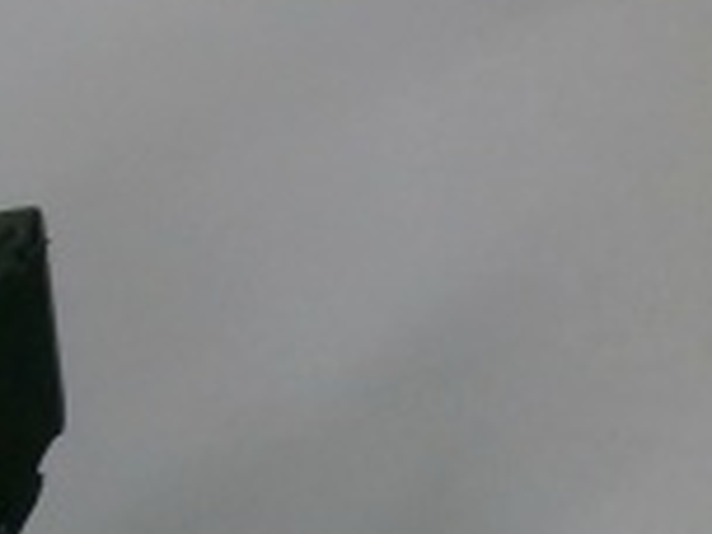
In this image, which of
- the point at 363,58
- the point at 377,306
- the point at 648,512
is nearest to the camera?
the point at 648,512

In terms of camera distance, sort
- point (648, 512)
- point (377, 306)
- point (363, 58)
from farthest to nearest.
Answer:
point (363, 58) → point (377, 306) → point (648, 512)

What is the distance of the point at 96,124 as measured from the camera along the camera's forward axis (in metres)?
0.22

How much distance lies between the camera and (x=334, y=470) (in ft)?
0.59

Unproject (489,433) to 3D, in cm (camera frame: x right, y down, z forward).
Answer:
(2.4, 3.0, 18.5)

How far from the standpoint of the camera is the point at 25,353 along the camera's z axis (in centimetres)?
8.6

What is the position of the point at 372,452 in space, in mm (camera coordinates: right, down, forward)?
(3, 32, 182)

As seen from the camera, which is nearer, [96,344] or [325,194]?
[96,344]

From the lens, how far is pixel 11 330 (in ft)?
0.28

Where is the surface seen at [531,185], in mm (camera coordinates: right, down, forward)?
(38, -18, 217)

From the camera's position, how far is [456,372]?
0.628 ft

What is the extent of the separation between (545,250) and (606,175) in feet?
0.08

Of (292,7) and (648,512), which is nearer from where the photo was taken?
(648,512)

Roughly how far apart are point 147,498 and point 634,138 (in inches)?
5.09

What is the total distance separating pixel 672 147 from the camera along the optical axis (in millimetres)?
225

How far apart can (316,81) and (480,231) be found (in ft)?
0.18

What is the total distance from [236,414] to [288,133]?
6.7cm

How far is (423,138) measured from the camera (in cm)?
22.3

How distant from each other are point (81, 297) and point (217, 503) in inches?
1.95

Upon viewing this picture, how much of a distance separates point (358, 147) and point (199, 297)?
1.95 inches

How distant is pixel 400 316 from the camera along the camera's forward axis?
0.20 meters

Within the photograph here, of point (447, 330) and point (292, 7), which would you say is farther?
point (292, 7)

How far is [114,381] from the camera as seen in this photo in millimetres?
188
